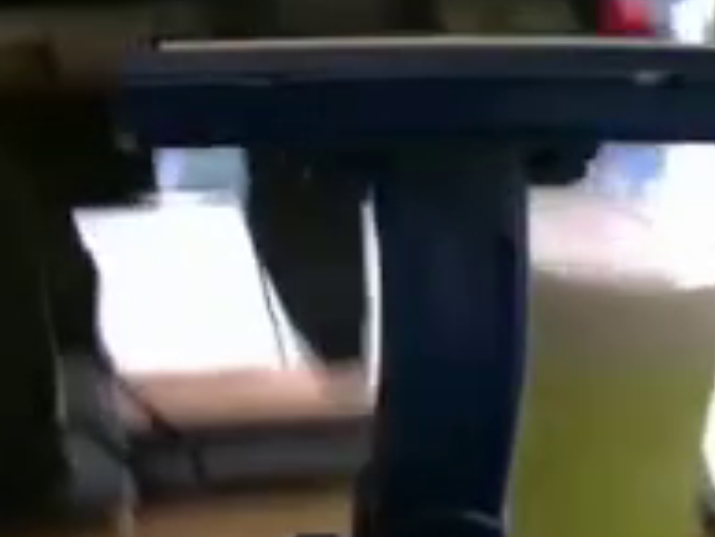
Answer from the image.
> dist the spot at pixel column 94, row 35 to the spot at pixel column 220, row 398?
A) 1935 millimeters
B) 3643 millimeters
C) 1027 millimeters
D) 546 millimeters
D
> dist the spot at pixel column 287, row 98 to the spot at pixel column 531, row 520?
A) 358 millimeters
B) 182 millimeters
A
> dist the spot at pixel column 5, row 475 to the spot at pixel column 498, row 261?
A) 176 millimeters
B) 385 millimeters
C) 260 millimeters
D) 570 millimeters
D
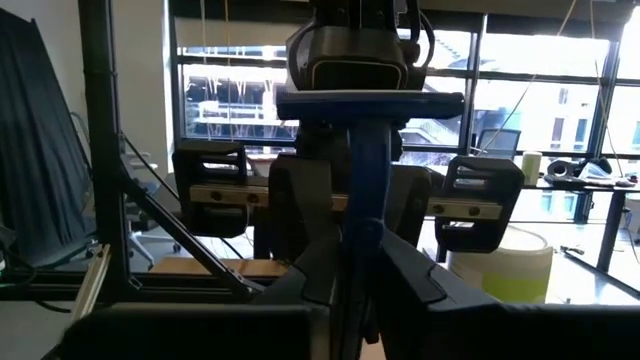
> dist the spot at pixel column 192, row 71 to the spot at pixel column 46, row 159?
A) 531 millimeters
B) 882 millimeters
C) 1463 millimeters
C
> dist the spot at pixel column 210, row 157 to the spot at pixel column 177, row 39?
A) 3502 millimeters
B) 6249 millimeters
A
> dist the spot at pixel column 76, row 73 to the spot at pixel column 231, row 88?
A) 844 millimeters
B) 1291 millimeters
B
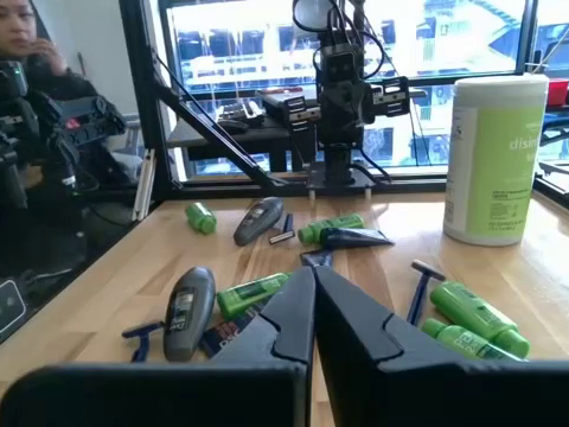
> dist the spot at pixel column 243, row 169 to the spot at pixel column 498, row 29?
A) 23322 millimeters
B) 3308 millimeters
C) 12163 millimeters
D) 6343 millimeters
B
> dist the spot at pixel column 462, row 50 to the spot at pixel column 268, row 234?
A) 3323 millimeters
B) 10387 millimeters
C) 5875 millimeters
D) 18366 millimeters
A
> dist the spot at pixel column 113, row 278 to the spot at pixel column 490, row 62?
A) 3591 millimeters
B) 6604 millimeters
A
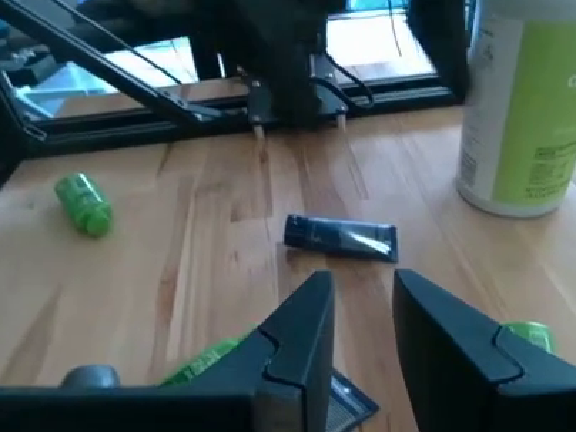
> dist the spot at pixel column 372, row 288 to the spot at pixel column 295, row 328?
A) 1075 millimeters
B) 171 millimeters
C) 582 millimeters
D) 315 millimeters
D
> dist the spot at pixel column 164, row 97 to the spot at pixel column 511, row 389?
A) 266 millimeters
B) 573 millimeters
B
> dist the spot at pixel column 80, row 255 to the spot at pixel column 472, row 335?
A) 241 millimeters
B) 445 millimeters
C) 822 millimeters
B
